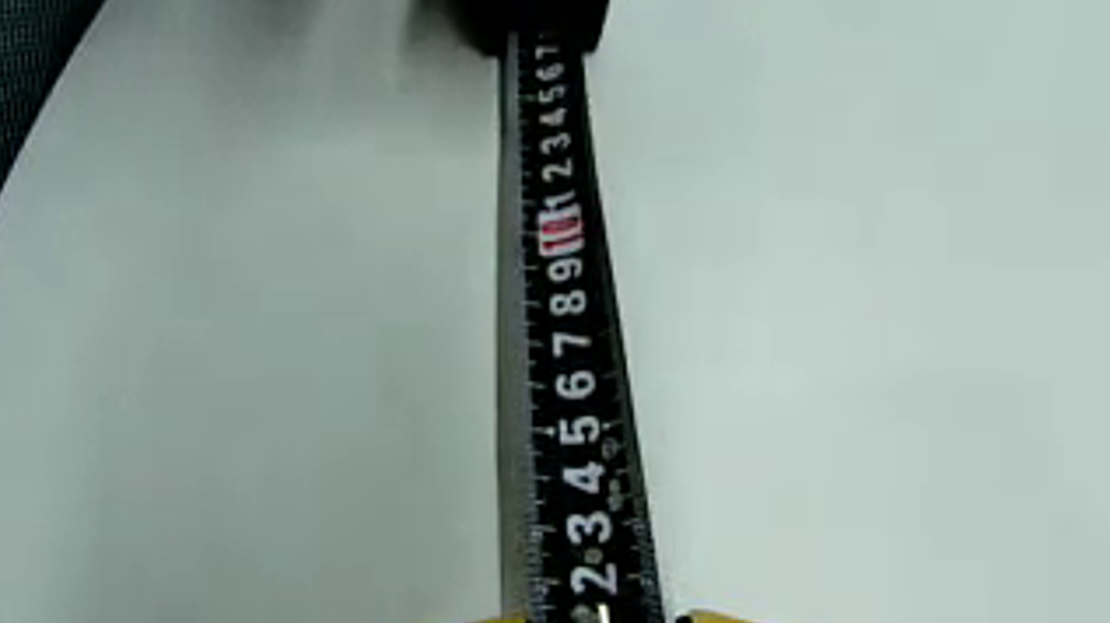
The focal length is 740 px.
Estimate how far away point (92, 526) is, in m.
0.134
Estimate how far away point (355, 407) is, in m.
0.156
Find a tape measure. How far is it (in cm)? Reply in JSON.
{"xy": [579, 530], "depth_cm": 12.7}
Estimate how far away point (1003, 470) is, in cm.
14.7
